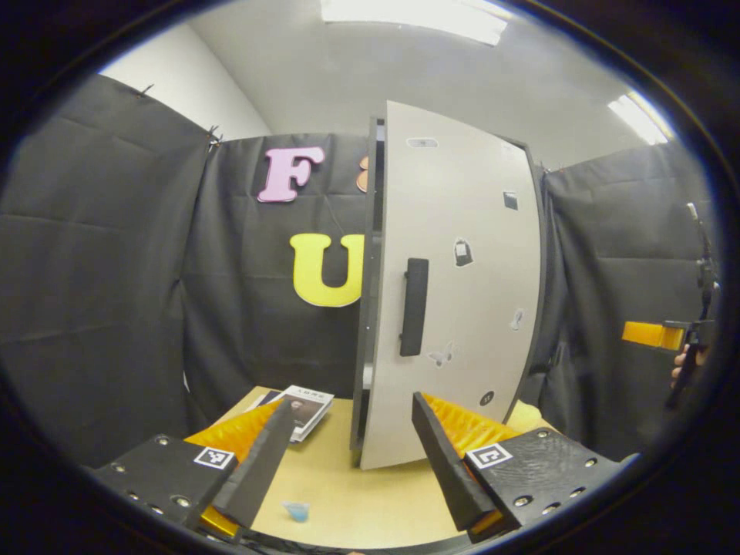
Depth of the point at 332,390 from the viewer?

About 92.5 cm

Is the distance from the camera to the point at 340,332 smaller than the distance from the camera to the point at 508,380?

No

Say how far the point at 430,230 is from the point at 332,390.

About 85.3 cm

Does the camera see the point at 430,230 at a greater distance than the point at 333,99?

No

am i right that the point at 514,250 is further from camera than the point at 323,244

No

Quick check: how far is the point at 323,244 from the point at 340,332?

About 40.2 cm

